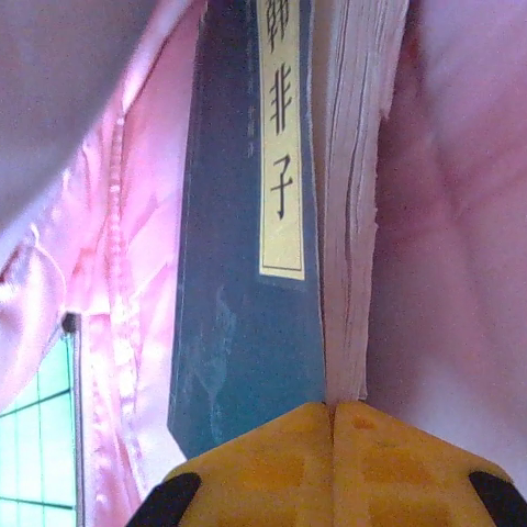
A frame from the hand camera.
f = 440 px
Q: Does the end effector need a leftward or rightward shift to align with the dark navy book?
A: Left.
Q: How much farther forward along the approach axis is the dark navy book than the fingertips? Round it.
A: About 0.04 m.
